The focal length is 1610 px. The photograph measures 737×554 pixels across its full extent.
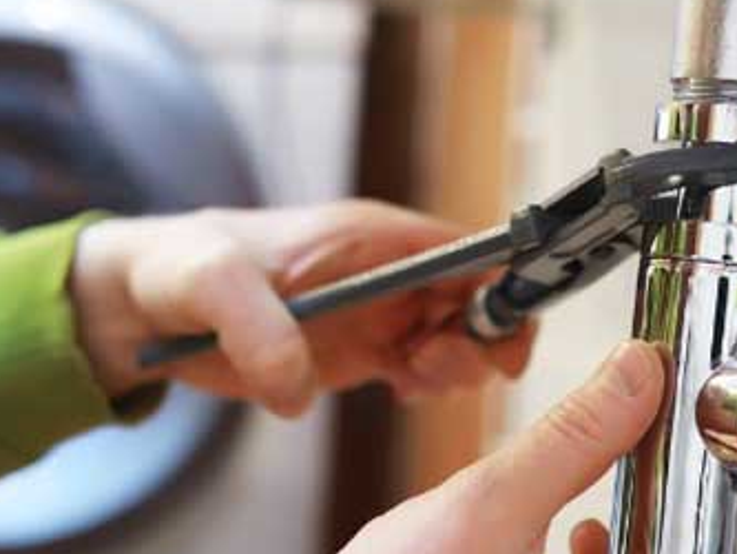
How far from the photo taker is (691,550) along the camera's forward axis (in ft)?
1.08

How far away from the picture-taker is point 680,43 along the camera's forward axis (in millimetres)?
339

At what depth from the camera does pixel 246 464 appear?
4.24 ft

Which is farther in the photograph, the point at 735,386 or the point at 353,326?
the point at 353,326

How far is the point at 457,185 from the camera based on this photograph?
1279mm

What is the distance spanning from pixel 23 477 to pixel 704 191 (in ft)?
3.30

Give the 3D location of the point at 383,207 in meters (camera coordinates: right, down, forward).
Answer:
(0.01, -0.03, 0.61)

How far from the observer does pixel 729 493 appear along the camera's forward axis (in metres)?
0.33

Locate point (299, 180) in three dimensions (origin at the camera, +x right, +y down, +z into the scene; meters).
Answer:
(-0.05, -0.08, 1.30)

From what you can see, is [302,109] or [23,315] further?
[302,109]

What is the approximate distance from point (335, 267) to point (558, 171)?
361 millimetres

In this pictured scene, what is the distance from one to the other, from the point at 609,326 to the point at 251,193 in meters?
0.50

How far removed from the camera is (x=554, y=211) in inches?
14.5

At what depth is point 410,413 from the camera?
4.27ft

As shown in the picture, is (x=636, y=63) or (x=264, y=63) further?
(x=264, y=63)

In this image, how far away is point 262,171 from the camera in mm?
1287

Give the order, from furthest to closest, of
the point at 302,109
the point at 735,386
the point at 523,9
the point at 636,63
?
the point at 302,109
the point at 523,9
the point at 636,63
the point at 735,386

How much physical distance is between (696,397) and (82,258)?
0.36 metres

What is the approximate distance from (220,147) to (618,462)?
36.3 inches

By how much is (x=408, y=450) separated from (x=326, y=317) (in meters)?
0.69

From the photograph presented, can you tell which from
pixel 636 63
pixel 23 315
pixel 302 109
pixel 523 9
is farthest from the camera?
pixel 302 109

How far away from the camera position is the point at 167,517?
1275 mm

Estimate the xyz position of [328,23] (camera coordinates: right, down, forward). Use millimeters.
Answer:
(-31, -202, 1293)
